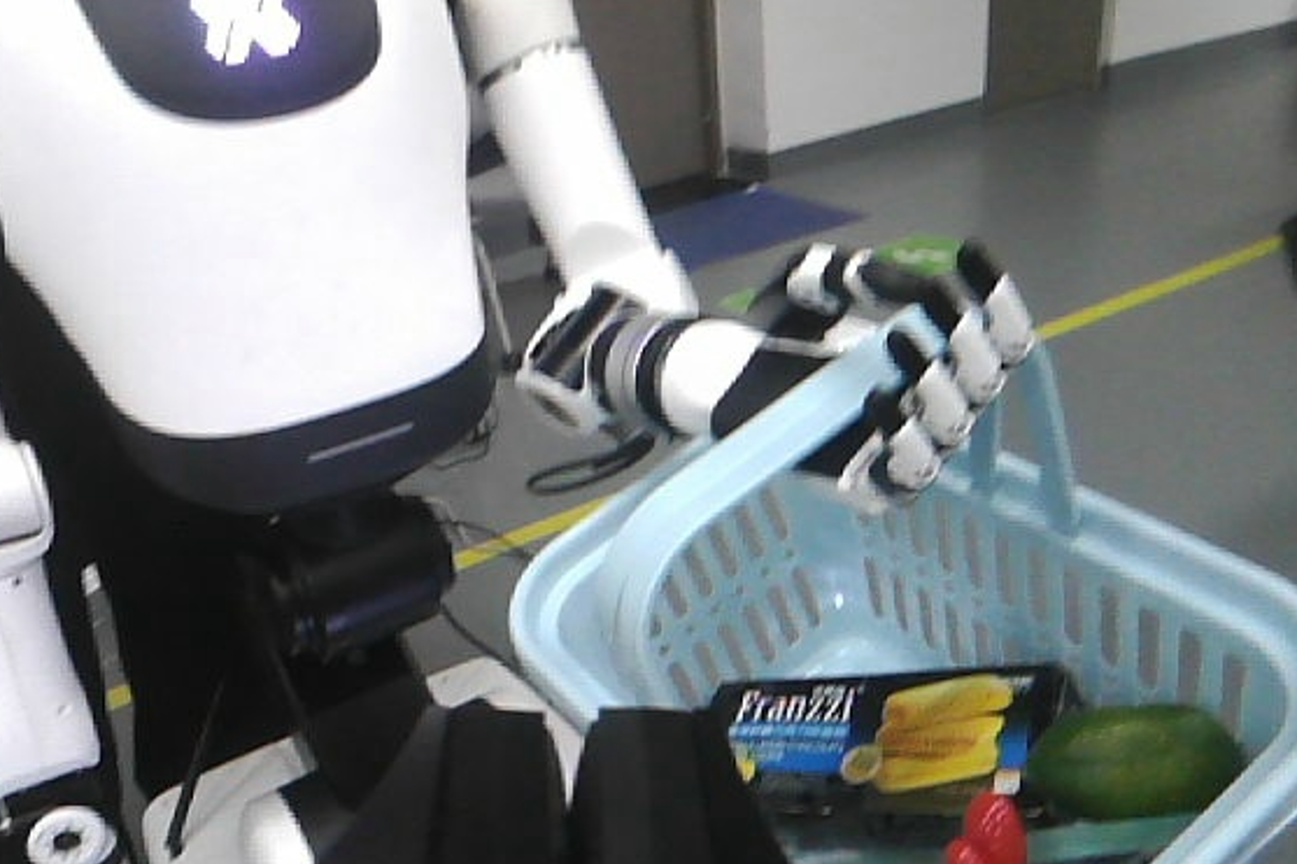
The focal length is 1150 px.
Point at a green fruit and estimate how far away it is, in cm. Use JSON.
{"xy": [1132, 760], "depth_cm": 46.7}
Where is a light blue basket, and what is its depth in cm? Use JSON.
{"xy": [1158, 590], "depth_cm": 46.6}
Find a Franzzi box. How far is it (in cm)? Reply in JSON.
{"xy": [890, 730], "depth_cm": 54.2}
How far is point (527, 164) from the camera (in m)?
0.83
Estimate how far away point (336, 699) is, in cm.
108.0
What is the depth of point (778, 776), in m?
0.57
